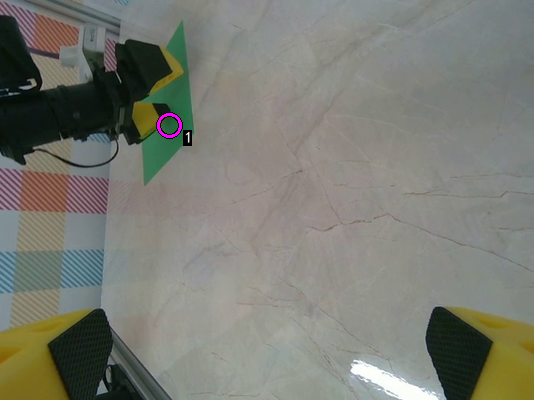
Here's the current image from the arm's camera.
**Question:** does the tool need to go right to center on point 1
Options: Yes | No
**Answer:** No

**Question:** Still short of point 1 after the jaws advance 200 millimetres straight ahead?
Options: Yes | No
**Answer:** Yes

